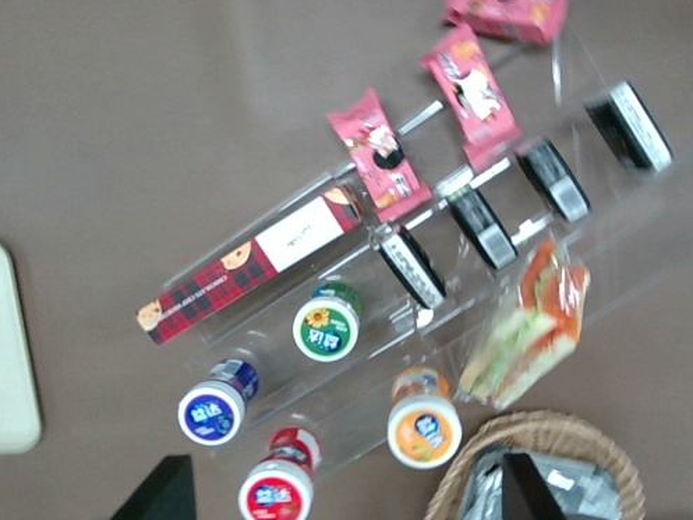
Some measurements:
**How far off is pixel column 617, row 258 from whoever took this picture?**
586 mm

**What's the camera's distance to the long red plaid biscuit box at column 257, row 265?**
513 mm

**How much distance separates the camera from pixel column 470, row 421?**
628 mm

